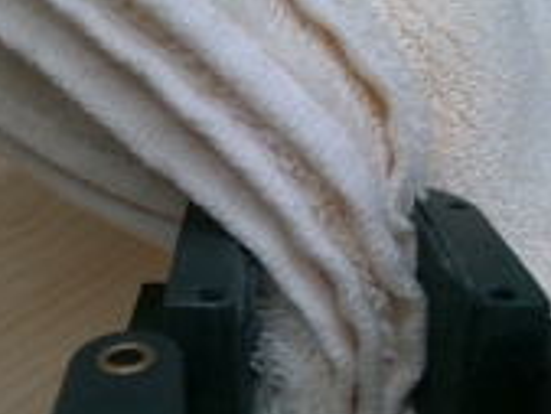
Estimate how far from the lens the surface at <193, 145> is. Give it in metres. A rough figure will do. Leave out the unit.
0.08
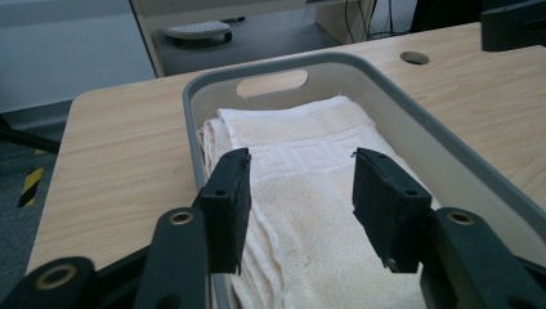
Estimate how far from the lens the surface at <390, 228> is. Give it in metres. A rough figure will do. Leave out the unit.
0.07
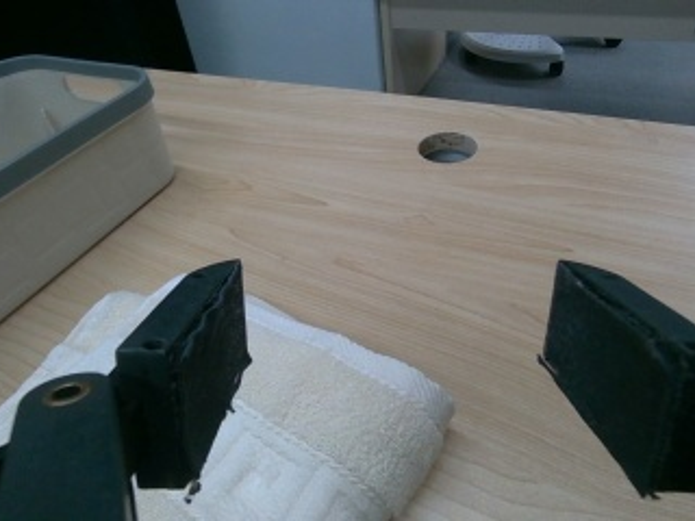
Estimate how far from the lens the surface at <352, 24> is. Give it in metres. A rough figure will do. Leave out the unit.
1.39
